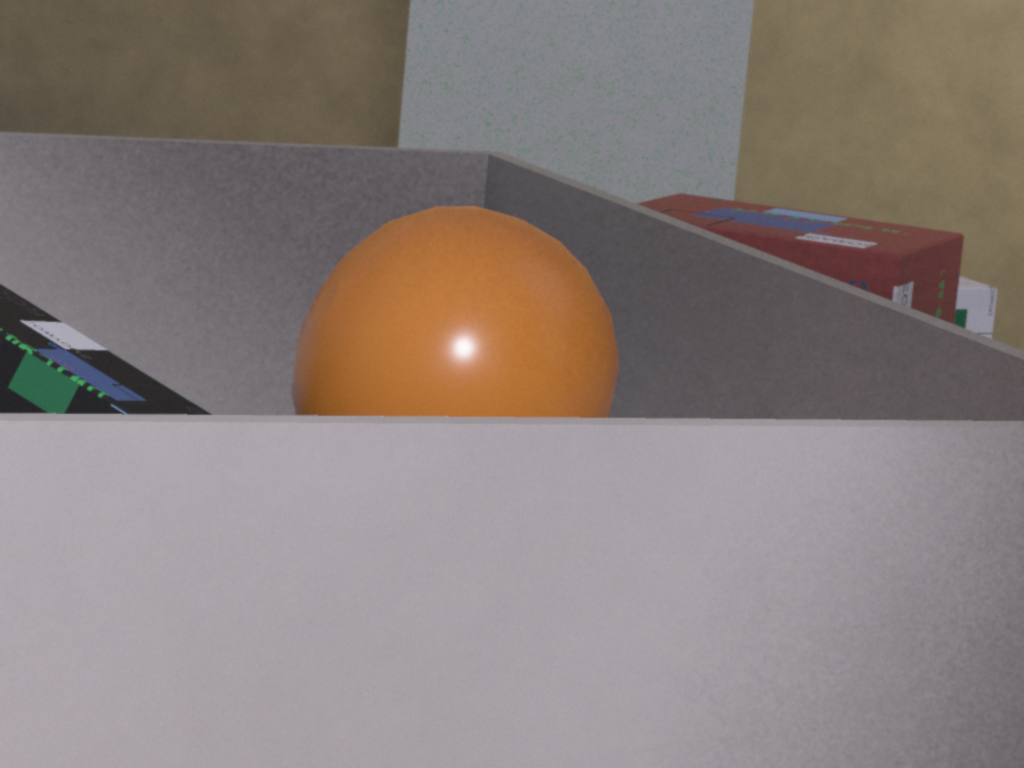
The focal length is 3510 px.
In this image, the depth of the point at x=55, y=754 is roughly 609 mm.
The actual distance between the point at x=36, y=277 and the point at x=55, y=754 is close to 386 mm.
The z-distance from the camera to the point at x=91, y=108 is 3917 mm.
